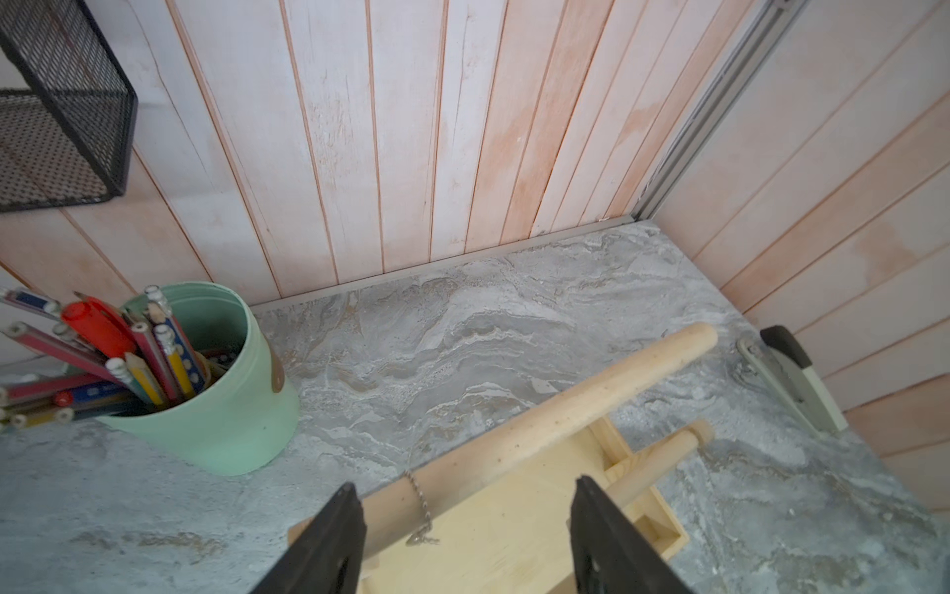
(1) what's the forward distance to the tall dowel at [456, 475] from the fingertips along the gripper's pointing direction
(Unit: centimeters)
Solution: Roughly 2.7 cm.
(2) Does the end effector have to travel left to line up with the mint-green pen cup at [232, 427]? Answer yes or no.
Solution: Yes.
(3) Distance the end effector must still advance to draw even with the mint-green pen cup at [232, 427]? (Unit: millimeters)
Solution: Roughly 127 mm.
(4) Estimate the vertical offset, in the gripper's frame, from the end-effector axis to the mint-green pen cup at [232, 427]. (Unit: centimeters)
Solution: Down: 10.8 cm.
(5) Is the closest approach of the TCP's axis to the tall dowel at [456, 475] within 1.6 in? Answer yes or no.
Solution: Yes.
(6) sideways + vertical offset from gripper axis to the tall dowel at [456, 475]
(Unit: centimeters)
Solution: Left: 0.4 cm; down: 2.8 cm.
